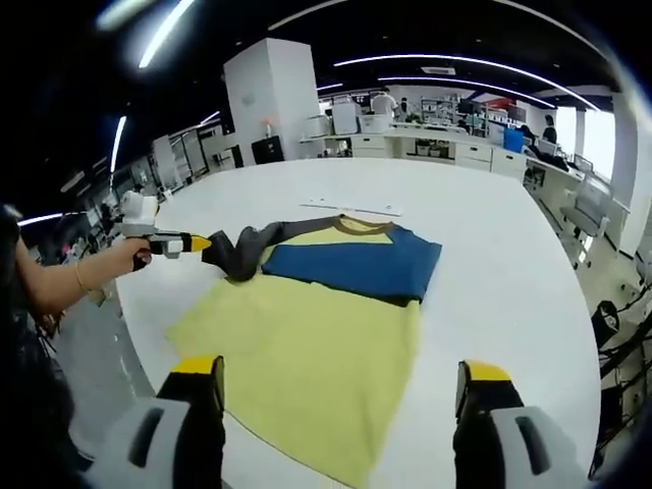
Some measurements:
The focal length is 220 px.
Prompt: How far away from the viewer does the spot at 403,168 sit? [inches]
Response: 31.7

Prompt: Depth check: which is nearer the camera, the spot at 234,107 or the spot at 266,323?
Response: spot at 266,323

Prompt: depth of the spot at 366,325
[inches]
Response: 10.5

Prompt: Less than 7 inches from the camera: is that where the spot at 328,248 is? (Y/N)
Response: N.

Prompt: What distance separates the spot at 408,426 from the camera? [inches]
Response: 6.2

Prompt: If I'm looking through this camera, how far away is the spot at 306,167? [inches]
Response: 40.5

